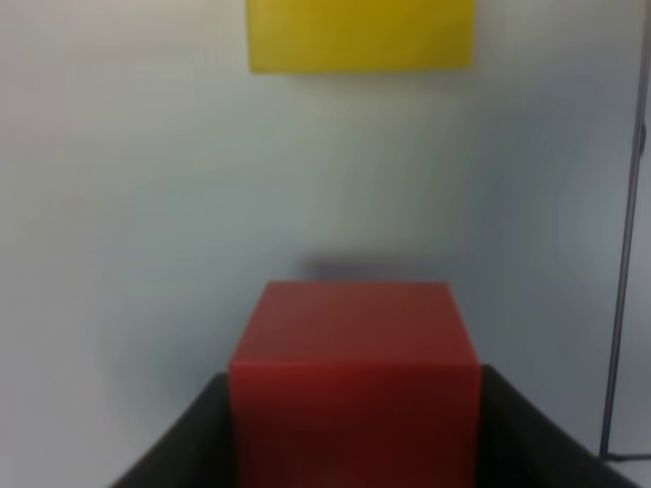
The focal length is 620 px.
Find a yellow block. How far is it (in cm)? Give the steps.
Pixel: (297, 36)
Endpoints: (249, 36), (472, 36)
Apparent size = 472 - 249 = 223 px
True size ≈ 4.0 cm
Distance from the camera = focal length * true size / apparent size = 620 * 4.0 / 223 = 11.1 cm
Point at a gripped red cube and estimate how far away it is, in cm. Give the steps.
Pixel: (356, 376)
Endpoints: (230, 384), (479, 384)
Apparent size = 479 - 230 = 249 px
True size ≈ 4.2 cm
Distance from the camera = focal length * true size / apparent size = 620 * 4.2 / 249 = 10.5 cm
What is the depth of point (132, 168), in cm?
14.3
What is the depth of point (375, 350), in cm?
10.7
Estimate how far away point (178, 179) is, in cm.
14.4
